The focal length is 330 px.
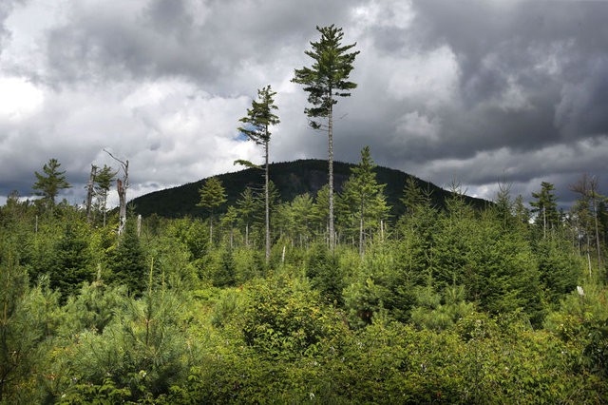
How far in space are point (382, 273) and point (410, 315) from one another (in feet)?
5.31

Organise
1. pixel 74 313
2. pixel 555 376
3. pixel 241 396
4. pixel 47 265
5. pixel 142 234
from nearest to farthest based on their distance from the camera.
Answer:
pixel 241 396, pixel 555 376, pixel 74 313, pixel 47 265, pixel 142 234

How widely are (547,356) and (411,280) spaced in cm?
456

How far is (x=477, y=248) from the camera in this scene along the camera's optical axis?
12.6 metres

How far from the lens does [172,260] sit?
602 inches

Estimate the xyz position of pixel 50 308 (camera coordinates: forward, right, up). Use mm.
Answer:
(8117, -6225, -2605)

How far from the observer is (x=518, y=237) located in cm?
1559

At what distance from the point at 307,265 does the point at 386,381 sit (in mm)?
15250

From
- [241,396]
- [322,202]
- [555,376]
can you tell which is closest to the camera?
[241,396]

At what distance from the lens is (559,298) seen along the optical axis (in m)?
16.2

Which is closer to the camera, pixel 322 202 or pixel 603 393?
pixel 603 393

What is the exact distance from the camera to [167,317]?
5.58 metres

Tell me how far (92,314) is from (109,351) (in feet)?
14.2

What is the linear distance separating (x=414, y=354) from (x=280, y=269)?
1154cm

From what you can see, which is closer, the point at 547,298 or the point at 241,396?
the point at 241,396

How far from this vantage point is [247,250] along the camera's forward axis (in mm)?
31609

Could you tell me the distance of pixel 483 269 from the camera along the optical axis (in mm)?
12047

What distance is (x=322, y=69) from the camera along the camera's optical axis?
2089 centimetres

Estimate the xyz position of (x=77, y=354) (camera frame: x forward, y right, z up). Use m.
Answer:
(5.34, -3.66, -2.45)

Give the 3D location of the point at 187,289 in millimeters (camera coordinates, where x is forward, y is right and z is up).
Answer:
(14758, -5202, -3886)

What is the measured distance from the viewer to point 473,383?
19.2ft

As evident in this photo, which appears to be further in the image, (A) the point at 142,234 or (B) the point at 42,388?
(A) the point at 142,234

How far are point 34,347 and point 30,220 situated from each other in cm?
3715
